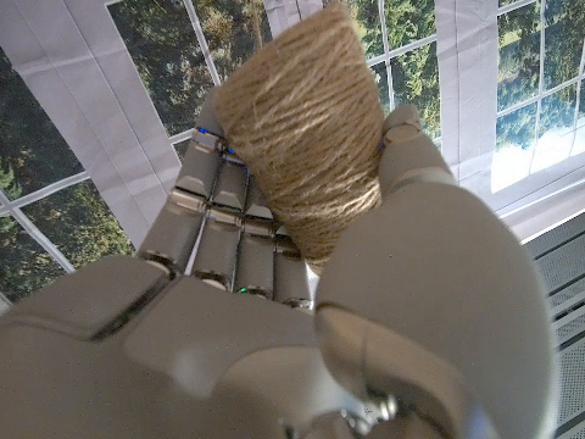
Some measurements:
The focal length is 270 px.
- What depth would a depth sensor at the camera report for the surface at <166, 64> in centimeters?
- 46 centimetres
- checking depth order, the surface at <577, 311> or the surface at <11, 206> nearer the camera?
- The surface at <11, 206>
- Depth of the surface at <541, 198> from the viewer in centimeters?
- 82 centimetres
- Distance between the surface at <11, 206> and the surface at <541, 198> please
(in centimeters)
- 129 centimetres
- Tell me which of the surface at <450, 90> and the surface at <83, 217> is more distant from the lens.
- The surface at <450, 90>
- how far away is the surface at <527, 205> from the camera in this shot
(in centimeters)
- 82 centimetres
